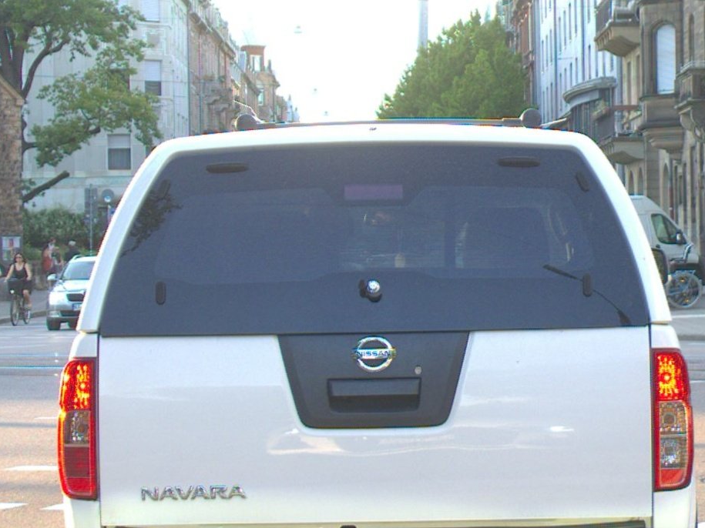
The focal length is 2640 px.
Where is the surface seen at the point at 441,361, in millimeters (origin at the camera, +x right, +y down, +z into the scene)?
(231, 253, 6901)

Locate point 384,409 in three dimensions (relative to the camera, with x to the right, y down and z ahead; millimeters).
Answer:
(83, 376, 6906)

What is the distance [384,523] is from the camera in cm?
690

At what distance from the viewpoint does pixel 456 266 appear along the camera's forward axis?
8.44m

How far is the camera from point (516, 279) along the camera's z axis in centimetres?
838

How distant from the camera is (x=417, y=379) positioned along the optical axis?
686cm

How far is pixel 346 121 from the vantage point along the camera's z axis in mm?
8548

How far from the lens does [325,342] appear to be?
22.9 feet

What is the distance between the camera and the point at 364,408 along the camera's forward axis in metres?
6.89

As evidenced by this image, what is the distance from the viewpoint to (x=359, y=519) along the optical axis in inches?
273

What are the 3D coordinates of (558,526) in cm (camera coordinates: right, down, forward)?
(54, 68, 688)

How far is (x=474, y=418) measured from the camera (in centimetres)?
680
